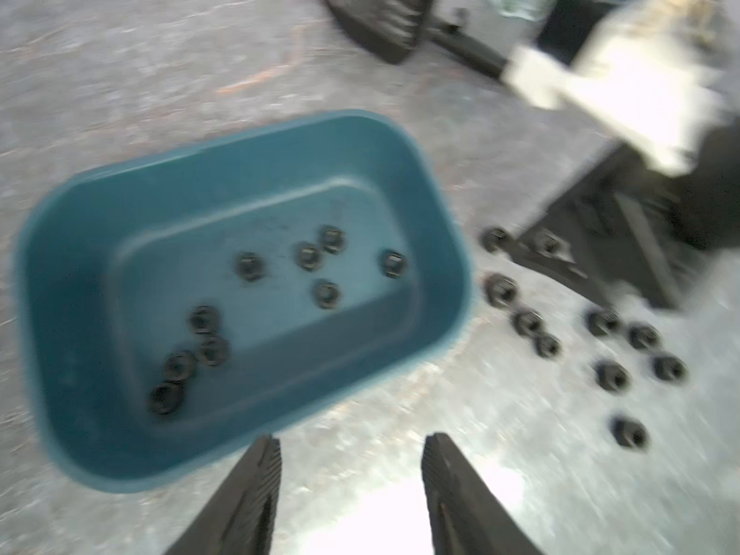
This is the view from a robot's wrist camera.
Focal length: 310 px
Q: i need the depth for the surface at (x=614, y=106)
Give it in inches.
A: 5.7 in
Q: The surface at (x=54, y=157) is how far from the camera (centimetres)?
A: 22.1 cm
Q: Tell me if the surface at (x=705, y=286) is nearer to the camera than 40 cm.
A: yes
